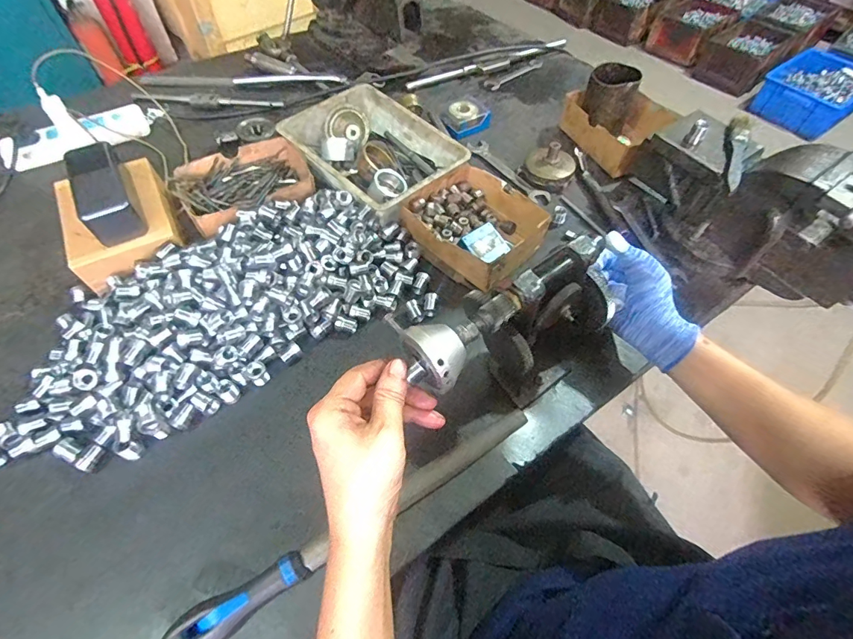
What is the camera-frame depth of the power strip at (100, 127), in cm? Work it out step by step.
Edge pixels: (2, 159), (158, 114)
Real size across the view ≈ 26.0 cm
Size in pixels = √((158 − 2)² + (159 − 114)²) = 162 px
Focal length ≈ 430 px
Distance = focal length × real size / size in pixels = 430 × 26.0 / 162 = 69.0 cm
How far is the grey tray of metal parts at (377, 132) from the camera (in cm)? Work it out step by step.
Edge pixels: (277, 125), (471, 156)
Real size across the view ≈ 29.0 cm
Size in pixels = √((471 − 277)² + (156 − 125)²) = 196 px
Distance = focal length × real size / size in pixels = 430 × 29.0 / 196 = 63.6 cm
